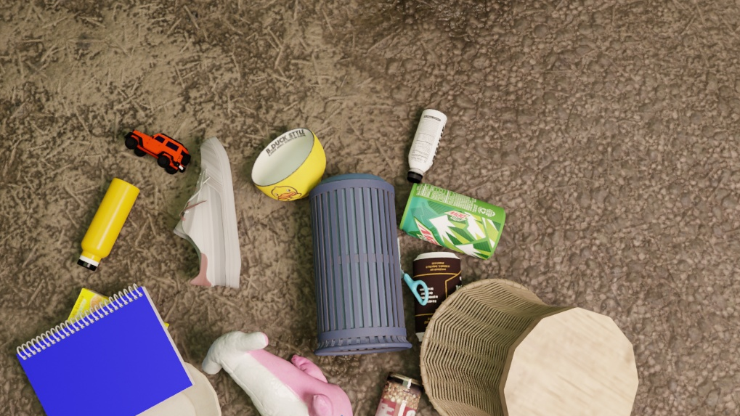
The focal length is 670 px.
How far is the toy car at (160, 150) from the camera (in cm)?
104.3
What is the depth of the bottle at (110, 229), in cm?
102.7
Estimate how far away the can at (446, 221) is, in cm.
100.6
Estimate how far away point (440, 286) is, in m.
0.957
